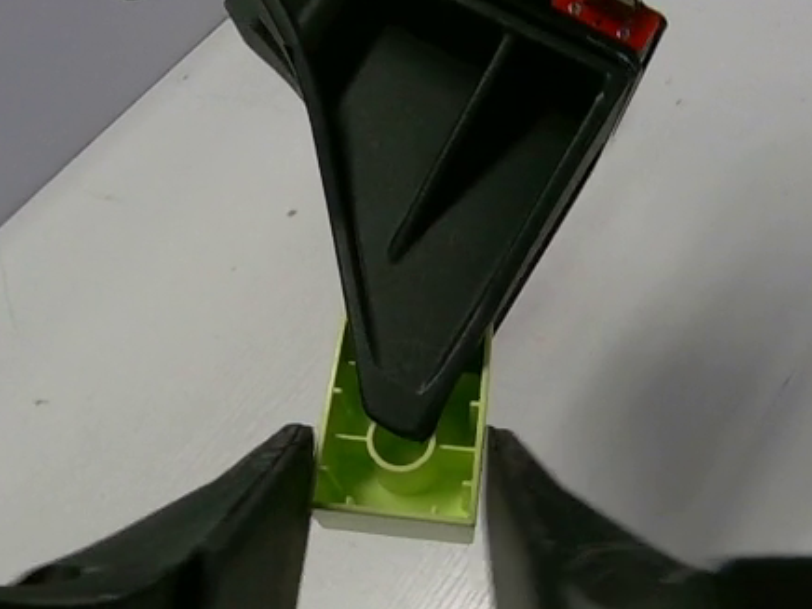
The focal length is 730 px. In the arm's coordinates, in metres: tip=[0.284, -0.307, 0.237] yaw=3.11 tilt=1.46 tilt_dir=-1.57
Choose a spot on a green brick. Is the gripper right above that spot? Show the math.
Green brick: at (386, 483)
Going straight down, the gripper lands at: (397, 441)
Gap right in the picture ≈ -0.002 m
Gap up in the picture ≈ -0.011 m
Picture right, in the arm's axes = (cos(yaw), sin(yaw)) = (cos(3.11), sin(3.11)) = (-1.000, 0.032)
Picture up, in the arm's axes = (-sin(yaw), cos(yaw)) = (-0.032, -1.000)
Move = gap right × picture right + gap up × picture up = -0.002 × (-1.000, 0.032) + (-0.011) × (-0.032, -1.000) = (0.002, 0.011) m
Target = tip + move = (0.284, -0.307) + (0.002, 0.011) = (0.286, -0.296) m
Distance to move = √(0.002² + 0.011²) = 0.011 m
Lined up (within 0.02 m)? 0.011 < 0.02, so yes
